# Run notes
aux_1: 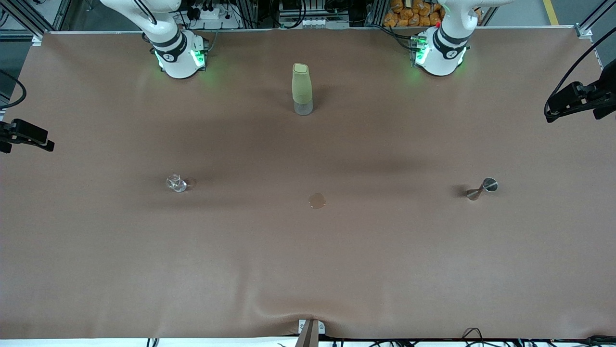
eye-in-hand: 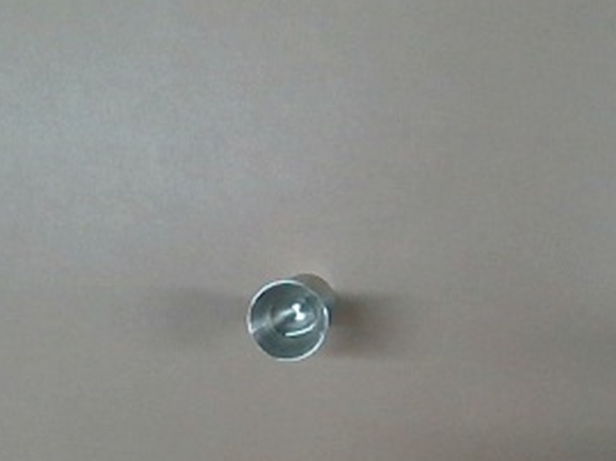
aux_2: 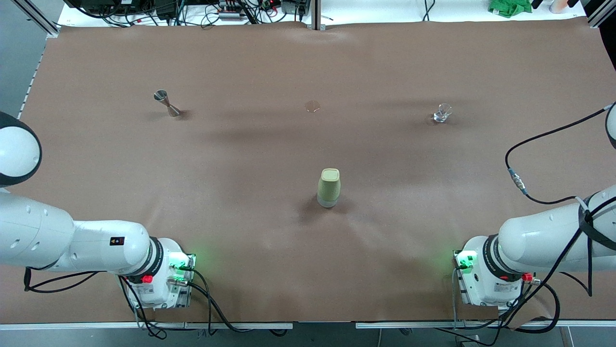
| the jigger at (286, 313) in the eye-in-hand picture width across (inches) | 2.3 |
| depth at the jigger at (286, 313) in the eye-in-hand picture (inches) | 24.6 |
